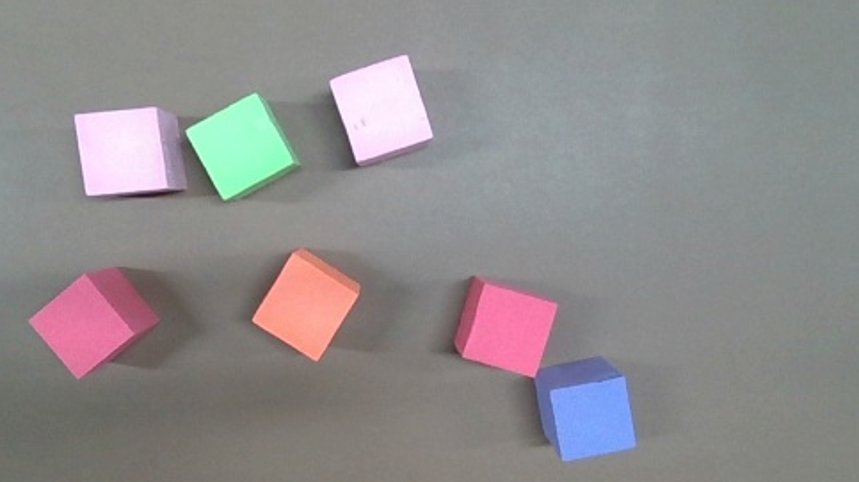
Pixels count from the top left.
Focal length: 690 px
Operator: If this photo were mirrored side-to-side, on which side of centre would the green block seen at x=244, y=152 be: right or left?
a: right
b: left
Robot: a
Operator: Scanning the photo bottom row first and moving up, which gets encountered later, the pink cube seen at x=505, y=322 or the green block seen at x=244, y=152?
a: the green block
b: the pink cube
Robot: a
Operator: Of the green block seen at x=244, y=152 and the pink cube seen at x=505, y=322, how many sit further right in the photo than the pink cube seen at x=505, y=322: one or none?
a: one
b: none
Robot: b
Operator: Would sliding the orange block seen at x=312, y=296 a little rightward in the image bring it nearer to the pink cube seen at x=505, y=322?
a: yes
b: no
Robot: a
